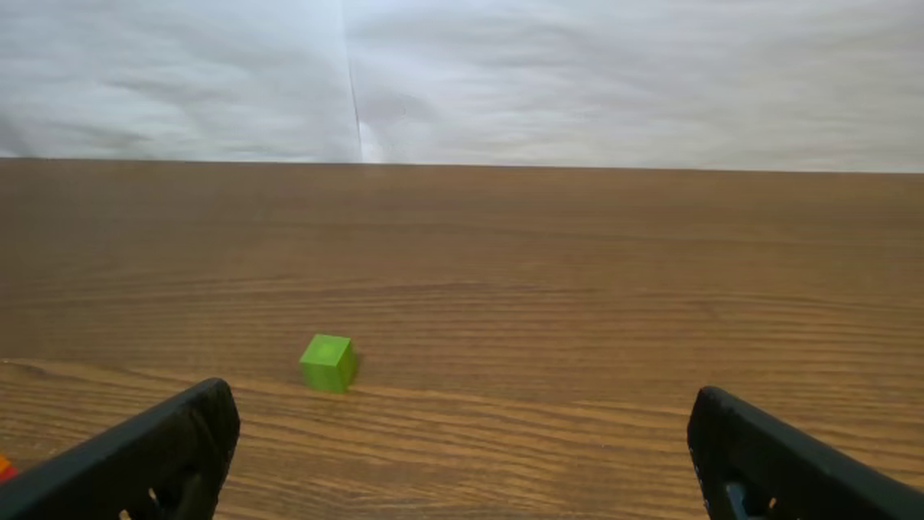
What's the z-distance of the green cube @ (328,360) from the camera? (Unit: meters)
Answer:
It's 0.31 m away.
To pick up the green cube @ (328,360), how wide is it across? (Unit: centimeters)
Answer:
Approximately 4 cm.
